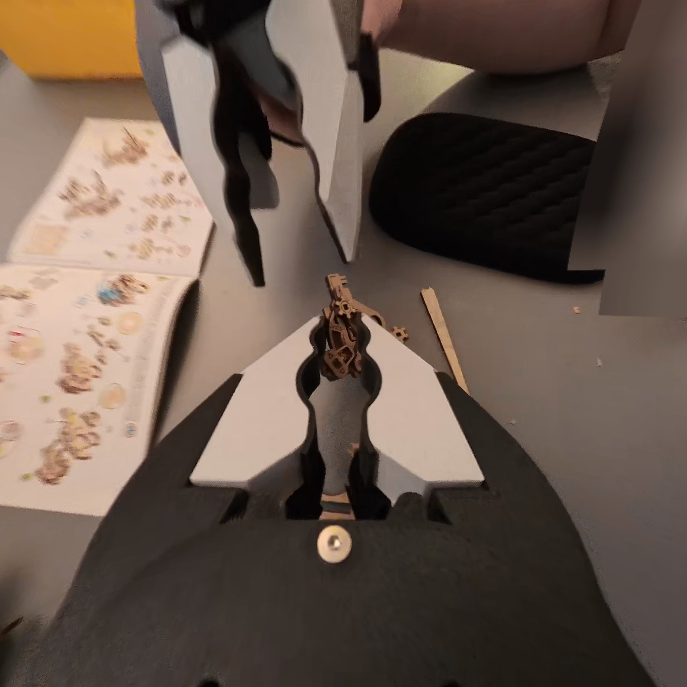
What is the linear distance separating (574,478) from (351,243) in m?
0.174

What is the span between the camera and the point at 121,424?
16.7cm

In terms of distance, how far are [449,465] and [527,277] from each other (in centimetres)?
18.4

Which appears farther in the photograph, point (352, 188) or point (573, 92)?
point (573, 92)

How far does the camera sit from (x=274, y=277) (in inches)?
8.08

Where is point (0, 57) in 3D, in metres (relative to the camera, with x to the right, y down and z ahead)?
(-0.352, -0.293, 0.296)

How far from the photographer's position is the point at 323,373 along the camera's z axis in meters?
0.141

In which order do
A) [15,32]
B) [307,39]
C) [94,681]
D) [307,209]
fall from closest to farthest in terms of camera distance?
1. [94,681]
2. [307,39]
3. [307,209]
4. [15,32]

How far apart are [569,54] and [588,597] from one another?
1.271 ft

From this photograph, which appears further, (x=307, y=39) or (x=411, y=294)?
(x=411, y=294)

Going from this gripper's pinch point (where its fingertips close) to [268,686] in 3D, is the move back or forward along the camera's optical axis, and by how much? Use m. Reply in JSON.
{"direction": "back", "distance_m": 0.116}

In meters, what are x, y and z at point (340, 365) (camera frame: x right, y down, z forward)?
(-0.001, 0.011, 0.141)

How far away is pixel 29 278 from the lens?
7.70 inches

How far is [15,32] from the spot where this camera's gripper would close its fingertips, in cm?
39.1

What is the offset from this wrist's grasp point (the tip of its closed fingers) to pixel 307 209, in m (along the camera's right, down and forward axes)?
(-0.027, -0.090, 0.072)

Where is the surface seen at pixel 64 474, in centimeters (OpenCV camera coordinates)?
(-15.7, 7.4, 16.2)

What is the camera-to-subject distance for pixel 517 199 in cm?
20.0

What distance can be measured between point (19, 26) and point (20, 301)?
25.8 centimetres

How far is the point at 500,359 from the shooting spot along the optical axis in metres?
0.182

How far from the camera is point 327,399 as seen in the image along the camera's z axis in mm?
176

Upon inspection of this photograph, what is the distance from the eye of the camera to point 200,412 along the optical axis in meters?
0.081

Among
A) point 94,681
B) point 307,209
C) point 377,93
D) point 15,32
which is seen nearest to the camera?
point 94,681

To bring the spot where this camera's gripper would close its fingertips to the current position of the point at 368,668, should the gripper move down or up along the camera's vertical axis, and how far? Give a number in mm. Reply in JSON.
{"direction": "down", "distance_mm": 57}

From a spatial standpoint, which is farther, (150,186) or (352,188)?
(150,186)

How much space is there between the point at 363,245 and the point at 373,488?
0.161 meters

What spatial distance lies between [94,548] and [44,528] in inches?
6.54

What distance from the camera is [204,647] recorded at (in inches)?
1.57
